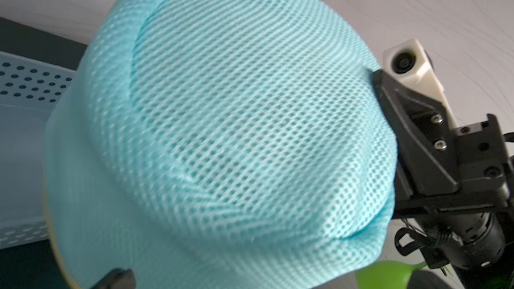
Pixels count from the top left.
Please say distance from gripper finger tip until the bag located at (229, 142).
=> 4.8 cm
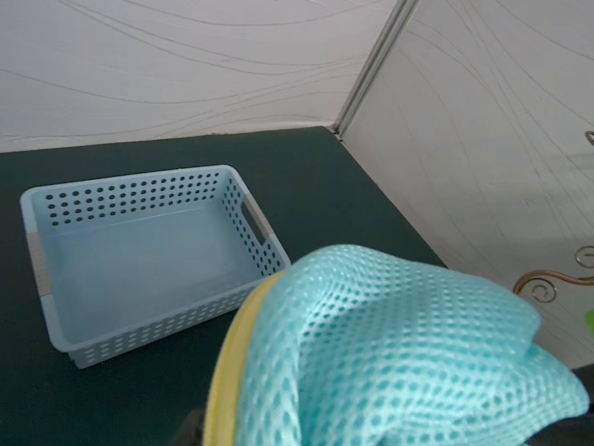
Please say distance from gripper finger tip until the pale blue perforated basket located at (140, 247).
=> 43.3 cm
